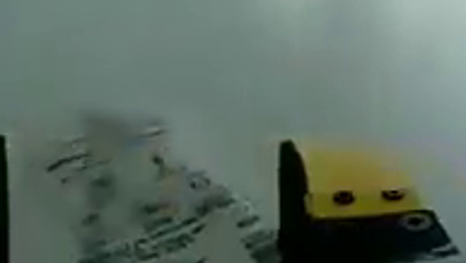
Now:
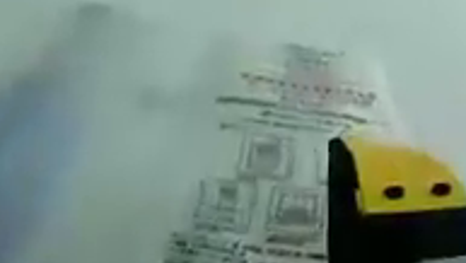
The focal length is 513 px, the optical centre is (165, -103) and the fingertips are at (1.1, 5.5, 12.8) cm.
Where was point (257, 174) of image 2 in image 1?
[107, 198]
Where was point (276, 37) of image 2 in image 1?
[64, 118]
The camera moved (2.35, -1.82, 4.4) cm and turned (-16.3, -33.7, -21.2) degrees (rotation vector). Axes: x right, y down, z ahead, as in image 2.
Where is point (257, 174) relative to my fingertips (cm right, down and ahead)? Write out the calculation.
Same point in image 1: (107, 198)
Lens distortion: significant, but it mostly cancels in the depth
Without the rotation = (107, 198) rotated by (16.3, 33.7, 21.2) degrees = (332, 53)
Parallax in y = 53 − 174 = -121 px
Pixels from centre = 53 − (-103) = 156 px
Depth = (focal length × move down − pixels from centre × move ahead) / parallax = (513 × (-1.82) − 156 × 4.4) / (-121) = (-933.66 − 686.4) / (-121) = -1620.06 / (-121) = 13.4 cm
Right of the camera ≈ 2.7 cm
Down from the camera ≈ 8.2 cm
Offset = (right, down, depth) − fingertips = (2.7, 8.2, 13.4) − (1.1, 5.5, 12.8) = (1.6, 2.7, 0.6) cm
If I closed now, would that point be between the fingertips? no
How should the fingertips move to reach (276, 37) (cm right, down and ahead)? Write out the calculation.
Same point in image 1: (64, 118)
Lens distortion: too large to triangulate
Estimated depth ≈ 20.1 cm
Right of the camera ≈ 4.5 cm
Down from the camera ≈ 5.7 cm
Offset = (right, down, depth) − fingertips = (4.5, 5.7, 20.1) − (1.1, 5.5, 12.8) = (3.4, 0.2, 7.3) cm
If I closed now, would that point be between the fingertips? no
